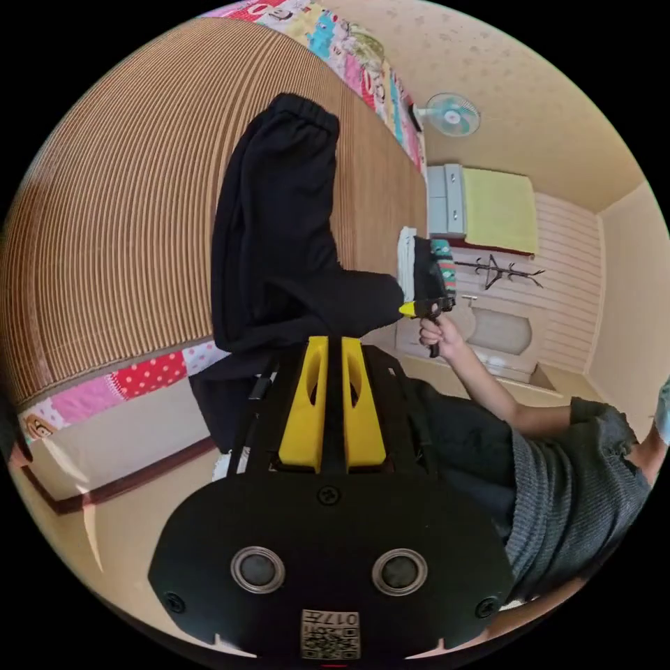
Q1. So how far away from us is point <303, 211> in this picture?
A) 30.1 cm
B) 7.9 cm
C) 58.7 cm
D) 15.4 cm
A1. A

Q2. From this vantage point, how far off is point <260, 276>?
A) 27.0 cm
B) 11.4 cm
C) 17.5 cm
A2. A

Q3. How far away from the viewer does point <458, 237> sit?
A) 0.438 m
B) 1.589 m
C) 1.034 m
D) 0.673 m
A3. B

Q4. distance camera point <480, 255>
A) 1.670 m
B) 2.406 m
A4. A

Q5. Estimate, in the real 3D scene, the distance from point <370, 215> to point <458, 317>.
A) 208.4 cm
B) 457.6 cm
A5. A

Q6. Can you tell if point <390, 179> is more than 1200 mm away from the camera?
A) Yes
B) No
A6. B

